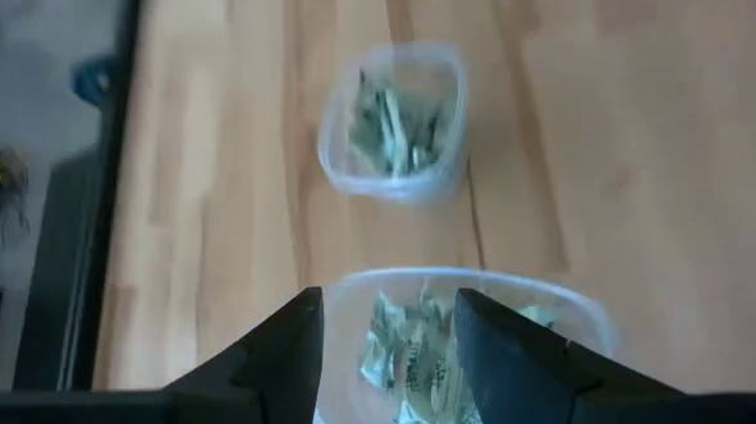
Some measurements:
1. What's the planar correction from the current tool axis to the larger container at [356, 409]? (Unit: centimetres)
Left 0.8 cm, down 12.8 cm.
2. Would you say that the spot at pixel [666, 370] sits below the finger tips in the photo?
Yes.
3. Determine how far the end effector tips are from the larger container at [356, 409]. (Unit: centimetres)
16.3 cm.
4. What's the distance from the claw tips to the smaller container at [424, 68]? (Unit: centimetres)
23.6 cm.
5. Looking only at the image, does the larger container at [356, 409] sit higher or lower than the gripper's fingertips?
Lower.
